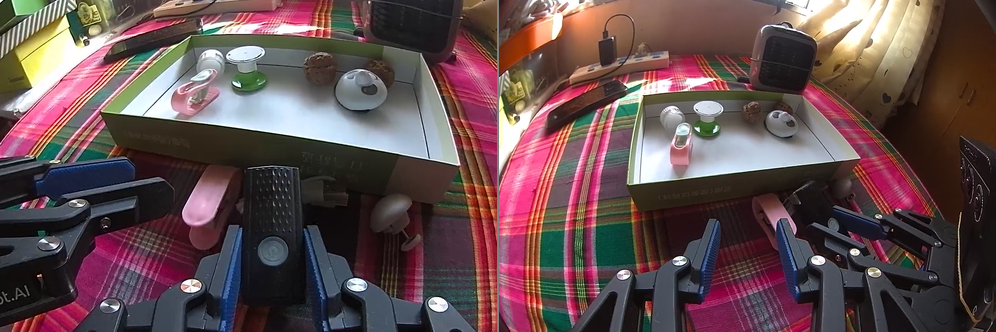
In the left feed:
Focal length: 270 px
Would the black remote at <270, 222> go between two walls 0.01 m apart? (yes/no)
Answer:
No.
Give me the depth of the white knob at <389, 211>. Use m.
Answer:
Around 0.121 m.
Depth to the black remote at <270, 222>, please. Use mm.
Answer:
Around 116 mm.
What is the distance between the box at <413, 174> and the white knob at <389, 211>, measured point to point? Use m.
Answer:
Around 0.027 m.
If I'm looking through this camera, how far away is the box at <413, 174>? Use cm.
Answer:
Around 13.0 cm.
